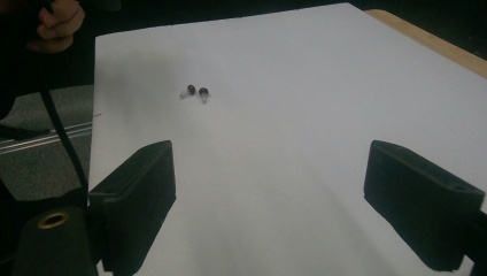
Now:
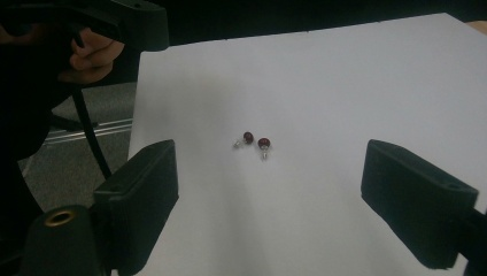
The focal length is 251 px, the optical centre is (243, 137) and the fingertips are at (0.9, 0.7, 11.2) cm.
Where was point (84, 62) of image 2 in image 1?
[50, 32]
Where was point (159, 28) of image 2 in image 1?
out of view
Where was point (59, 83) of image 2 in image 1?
[24, 51]
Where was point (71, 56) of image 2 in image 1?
[38, 27]
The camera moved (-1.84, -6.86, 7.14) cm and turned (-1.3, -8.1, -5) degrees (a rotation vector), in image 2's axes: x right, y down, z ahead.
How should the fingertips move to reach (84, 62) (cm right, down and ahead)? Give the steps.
In image 1: (50, 32)
Lens distortion: small
Without the rotation = (50, 32) rotated by (1.3, 8.1, 5) degrees = (109, 21)
Parallax in y = 21 - 62 = -41 px
Pixels from centre = 21 - 137 = -116 px
Depth = (focal length * move down - pixels from centre * move ahead) / parallax = (251 * (-6.86) - (-116) * 7.14) / (-41) = (-1721.86 - (-828.24)) / (-41) = -893.62 / (-41) = 21.8 cm
Right of the camera ~ -14.0 cm
Down from the camera ~ -6.6 cm
From the fingertips = (right, down, depth) - fingertips = (-14.0, -6.6, 21.8) - (0.9, 0.7, 11.2) = (-14.9, -7.3, 10.6) cm
Would the fingertips close on that exact spot? no
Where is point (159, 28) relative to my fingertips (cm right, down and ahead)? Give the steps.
In image 1: out of view, so can't triangulate
Depth ~ 12.8 cm
Right of the camera = (x - centre x) * depth / focal length = (159 - 243) * 12.8 / 251 = -4.3 cm
Down from the camera = (y - centre y) * depth / focal length = (28 - 137) * 12.8 / 251 = -5.6 cm
From the fingertips = (right, down, depth) - fingertips = (-4.3, -5.6, 12.8) - (0.9, 0.7, 11.2) = (-5.2, -6.3, 1.6) cm
Would the fingertips close on that exact spot? no
